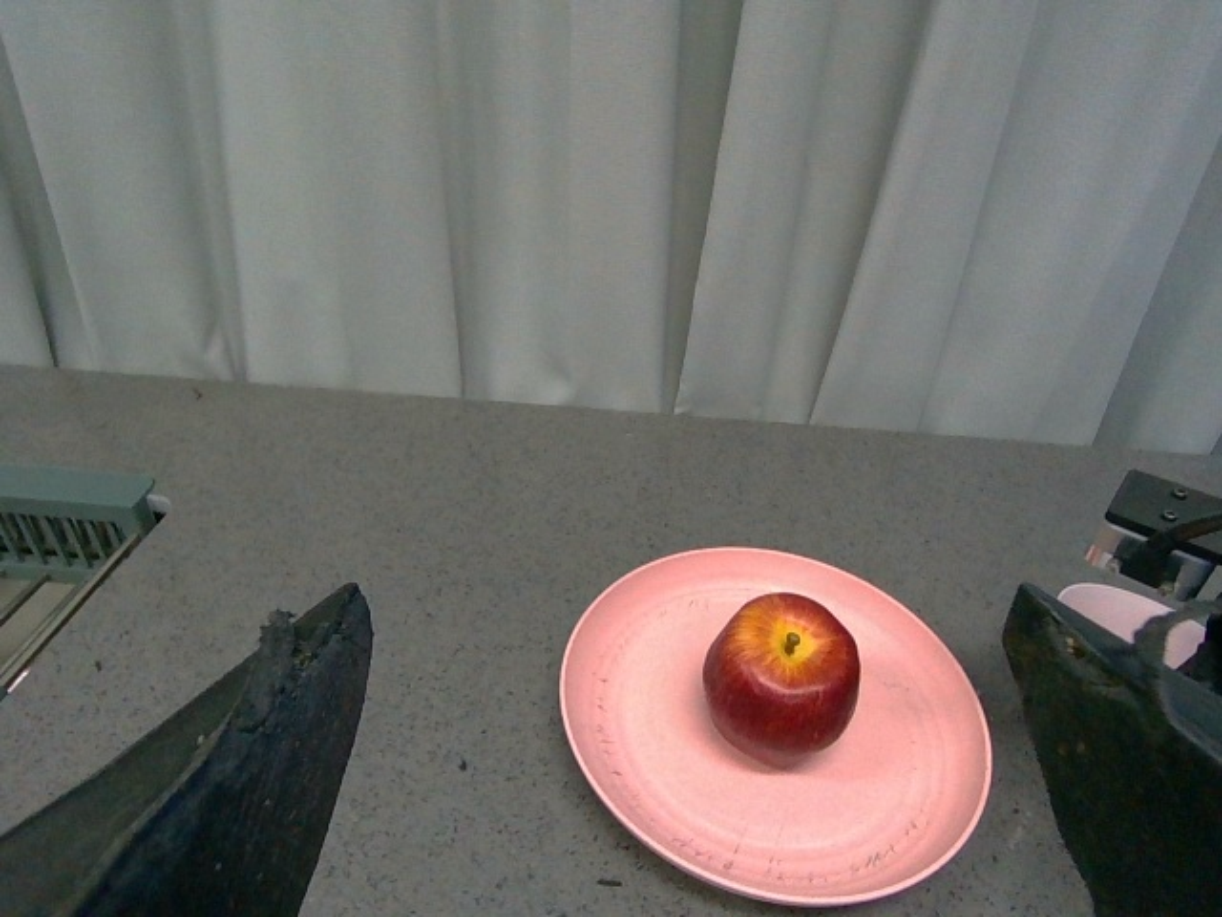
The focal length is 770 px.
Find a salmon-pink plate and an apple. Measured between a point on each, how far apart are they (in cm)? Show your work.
Salmon-pink plate: at (850, 826), depth ≈ 37.2 cm
Apple: at (783, 667), depth ≈ 37.0 cm
Gap in the image plane ≈ 8.6 cm
Depth gap = 37.2 - 37.0 = 0.2 cm
Straight-line distance = √(gap in the image plane² + depth gap²) = √(8.6² + 0.2²) = 8.6 cm
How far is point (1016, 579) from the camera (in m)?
0.548
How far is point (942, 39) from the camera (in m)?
0.526
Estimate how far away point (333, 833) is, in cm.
36.2
